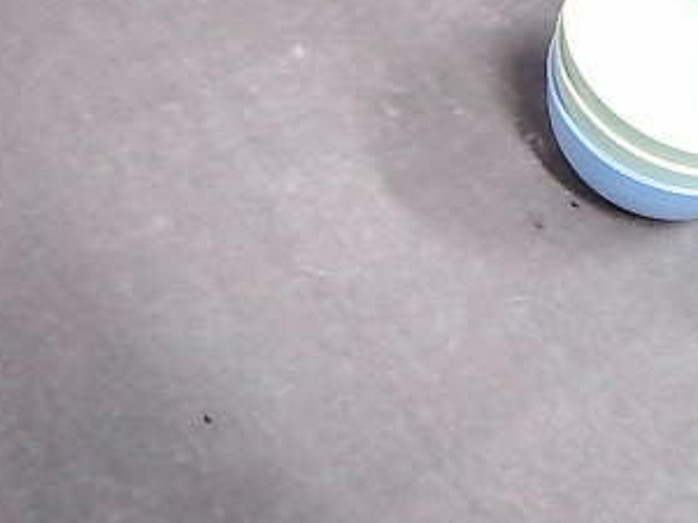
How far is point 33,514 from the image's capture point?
0.449 metres

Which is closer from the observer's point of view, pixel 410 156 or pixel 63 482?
pixel 63 482

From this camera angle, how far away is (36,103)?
1.879 feet

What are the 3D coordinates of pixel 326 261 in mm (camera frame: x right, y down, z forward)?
(-11, 0, 527)

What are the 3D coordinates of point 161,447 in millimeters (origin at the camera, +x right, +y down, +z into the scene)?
(-81, 81, 468)

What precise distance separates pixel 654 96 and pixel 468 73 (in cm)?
10.5

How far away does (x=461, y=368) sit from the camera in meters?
0.497

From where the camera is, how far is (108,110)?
573mm

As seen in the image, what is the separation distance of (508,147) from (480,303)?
0.103 meters

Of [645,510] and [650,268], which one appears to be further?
[650,268]

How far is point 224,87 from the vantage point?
588mm

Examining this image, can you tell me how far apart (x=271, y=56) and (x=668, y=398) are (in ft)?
0.935

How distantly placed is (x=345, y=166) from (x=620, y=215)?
0.483ft

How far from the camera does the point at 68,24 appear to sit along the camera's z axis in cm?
60.5

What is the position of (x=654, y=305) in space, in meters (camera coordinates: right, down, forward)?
(0.155, 0.022, 0.523)

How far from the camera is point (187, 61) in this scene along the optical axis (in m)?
0.596

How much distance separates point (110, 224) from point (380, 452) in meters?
0.175

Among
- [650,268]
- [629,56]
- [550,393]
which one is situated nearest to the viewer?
[550,393]

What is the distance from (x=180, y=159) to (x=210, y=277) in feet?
0.242

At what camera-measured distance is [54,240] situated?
0.525 meters

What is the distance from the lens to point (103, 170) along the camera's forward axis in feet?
1.806

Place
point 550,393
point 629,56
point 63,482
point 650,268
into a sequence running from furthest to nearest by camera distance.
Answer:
point 629,56 → point 650,268 → point 550,393 → point 63,482

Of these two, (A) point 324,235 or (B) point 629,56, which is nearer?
(A) point 324,235
